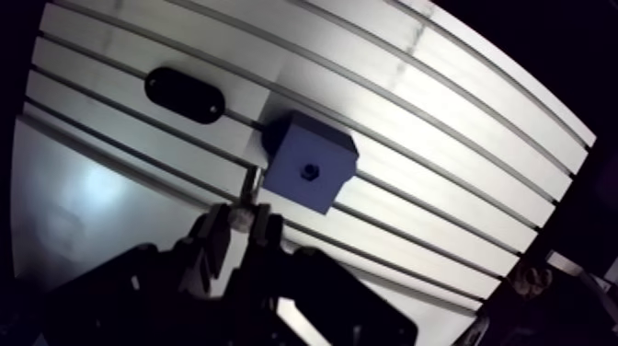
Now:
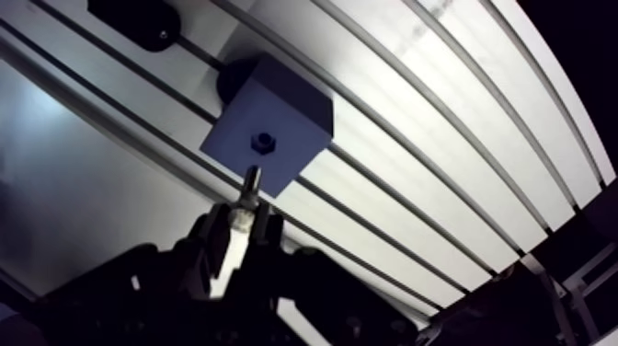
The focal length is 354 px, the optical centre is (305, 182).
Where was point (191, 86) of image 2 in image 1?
[240, 147]
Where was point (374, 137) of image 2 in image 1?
[389, 158]
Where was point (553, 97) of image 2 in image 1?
[518, 88]
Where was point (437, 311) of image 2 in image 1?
[480, 304]
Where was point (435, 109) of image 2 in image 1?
[429, 124]
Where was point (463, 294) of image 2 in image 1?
[499, 282]
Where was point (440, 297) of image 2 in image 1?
[479, 289]
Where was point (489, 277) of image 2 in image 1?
[517, 259]
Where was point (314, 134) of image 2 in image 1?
[347, 158]
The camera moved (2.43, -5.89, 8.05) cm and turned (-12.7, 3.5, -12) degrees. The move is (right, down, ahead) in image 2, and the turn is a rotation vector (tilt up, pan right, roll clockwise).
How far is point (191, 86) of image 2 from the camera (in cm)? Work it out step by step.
Match in image 1: (240, 147)
Lens distortion: too large to triangulate
Estimated depth ≈ 30.9 cm
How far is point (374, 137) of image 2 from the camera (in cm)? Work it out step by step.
Match in image 1: (389, 158)
Lens distortion: small
Corrected for the turn = (389, 158) rotated by (12.7, -3.5, 12) degrees = (381, 95)
Shift in y = 95 - 137 = -42 px
Pixels from centre = 95 - 182 = -87 px
Depth = (focal length · move down - pixels from centre · move ahead) / shift = (354 · (-5.89) - (-87) · 8.05) / (-42) = (-2085.06 - (-700.35)) / (-42) = -1384.71 / (-42) = 33.0 cm
